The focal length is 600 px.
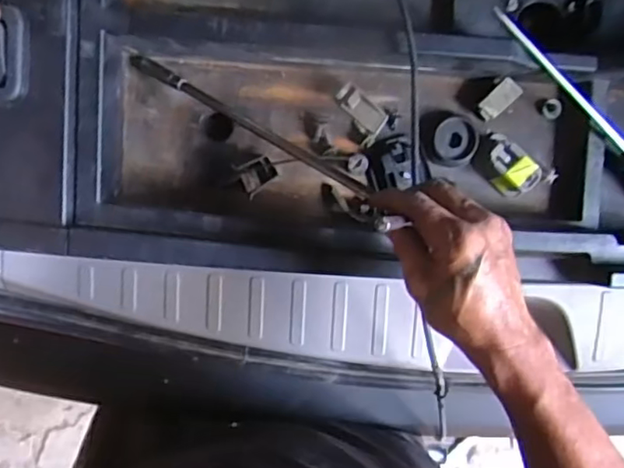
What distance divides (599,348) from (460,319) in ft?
0.96

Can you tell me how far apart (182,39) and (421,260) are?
27.5cm

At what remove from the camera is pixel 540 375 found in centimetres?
39.6

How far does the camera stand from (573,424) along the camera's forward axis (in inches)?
15.12

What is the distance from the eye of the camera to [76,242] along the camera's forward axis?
48.5 cm

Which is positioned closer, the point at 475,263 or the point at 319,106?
the point at 475,263

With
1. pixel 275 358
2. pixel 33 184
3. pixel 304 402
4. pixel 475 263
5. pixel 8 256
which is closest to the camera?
pixel 475 263

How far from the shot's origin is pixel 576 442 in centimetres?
37.5

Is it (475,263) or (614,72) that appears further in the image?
(614,72)

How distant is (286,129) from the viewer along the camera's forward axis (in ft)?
1.89

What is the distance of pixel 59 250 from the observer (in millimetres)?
484

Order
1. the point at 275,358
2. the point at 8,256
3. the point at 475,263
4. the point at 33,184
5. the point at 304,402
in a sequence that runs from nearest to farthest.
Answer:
the point at 475,263 → the point at 33,184 → the point at 8,256 → the point at 275,358 → the point at 304,402

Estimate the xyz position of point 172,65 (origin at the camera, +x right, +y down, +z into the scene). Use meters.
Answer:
(-0.132, -0.159, 0.564)

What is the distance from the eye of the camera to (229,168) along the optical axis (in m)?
0.56

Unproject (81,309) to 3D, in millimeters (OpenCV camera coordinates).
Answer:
(-220, 72, 569)

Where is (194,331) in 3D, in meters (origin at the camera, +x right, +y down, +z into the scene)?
(-0.112, 0.093, 0.569)

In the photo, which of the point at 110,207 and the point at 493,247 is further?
the point at 110,207

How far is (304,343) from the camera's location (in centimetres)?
57.9

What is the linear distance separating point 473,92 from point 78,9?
368 millimetres

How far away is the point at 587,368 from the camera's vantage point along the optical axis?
61.7 cm

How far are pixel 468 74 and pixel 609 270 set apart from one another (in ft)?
0.73

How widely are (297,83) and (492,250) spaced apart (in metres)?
0.28

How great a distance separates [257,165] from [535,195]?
27.7 centimetres
